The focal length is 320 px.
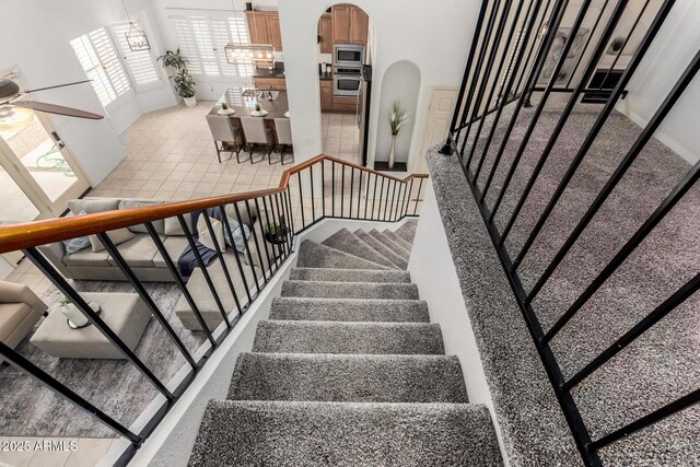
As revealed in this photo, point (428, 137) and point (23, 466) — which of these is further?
point (428, 137)

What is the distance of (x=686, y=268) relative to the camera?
119 cm

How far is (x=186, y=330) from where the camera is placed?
3.25 metres

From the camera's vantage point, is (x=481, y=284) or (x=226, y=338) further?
(x=226, y=338)

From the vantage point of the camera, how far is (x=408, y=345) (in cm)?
167

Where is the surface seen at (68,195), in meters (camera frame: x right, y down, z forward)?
(-4.46, -0.61, 5.03)

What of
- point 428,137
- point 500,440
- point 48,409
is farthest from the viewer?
point 428,137

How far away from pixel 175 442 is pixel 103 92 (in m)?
7.89

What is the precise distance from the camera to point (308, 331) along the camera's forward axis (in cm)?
172

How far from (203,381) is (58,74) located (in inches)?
244

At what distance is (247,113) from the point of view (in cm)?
617

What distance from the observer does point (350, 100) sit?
806cm

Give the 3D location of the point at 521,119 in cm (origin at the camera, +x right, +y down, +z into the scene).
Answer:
(115, -76, 213)

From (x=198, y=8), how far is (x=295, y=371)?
906 cm

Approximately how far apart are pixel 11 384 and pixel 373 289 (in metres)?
3.24

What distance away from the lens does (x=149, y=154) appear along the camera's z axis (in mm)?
6496

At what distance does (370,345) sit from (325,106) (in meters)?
7.68

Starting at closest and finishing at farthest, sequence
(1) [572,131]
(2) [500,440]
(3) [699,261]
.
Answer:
(2) [500,440], (3) [699,261], (1) [572,131]

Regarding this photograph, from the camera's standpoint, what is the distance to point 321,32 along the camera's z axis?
7.12 m

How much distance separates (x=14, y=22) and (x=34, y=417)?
4.91 metres

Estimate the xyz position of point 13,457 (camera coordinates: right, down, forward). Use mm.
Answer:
(-2475, 1650, 2340)

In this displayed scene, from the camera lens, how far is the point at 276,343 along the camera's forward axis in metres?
1.69

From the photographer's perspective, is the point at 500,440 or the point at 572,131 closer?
the point at 500,440
